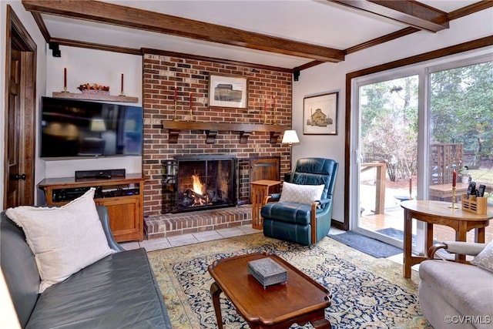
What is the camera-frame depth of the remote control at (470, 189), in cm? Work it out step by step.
Opposite edges: (470, 181), (468, 197)
Actual span across the view ~ 13.1 cm
Span in the image = sqrt((470 - 468)**2 + (197 - 181)**2) = 16 px
Focal length ~ 290 px
Distance = focal length * actual span / span in the image = 290 * 13.1 / 16 = 237.4 cm
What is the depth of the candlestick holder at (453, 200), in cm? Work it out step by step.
Opposite edges: (452, 186), (455, 209)
Actual span across the view ~ 19.4 cm
Span in the image = sqrt((455 - 452)**2 + (209 - 186)**2) = 23 px
Distance = focal length * actual span / span in the image = 290 * 19.4 / 23 = 244.6 cm
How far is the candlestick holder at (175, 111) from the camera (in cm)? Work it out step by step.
Opposite edges: (175, 100), (175, 121)
Actual span across the view ~ 29.1 cm
Span in the image = 121 - 100 = 21 px
Distance = focal length * actual span / span in the image = 290 * 29.1 / 21 = 401.9 cm
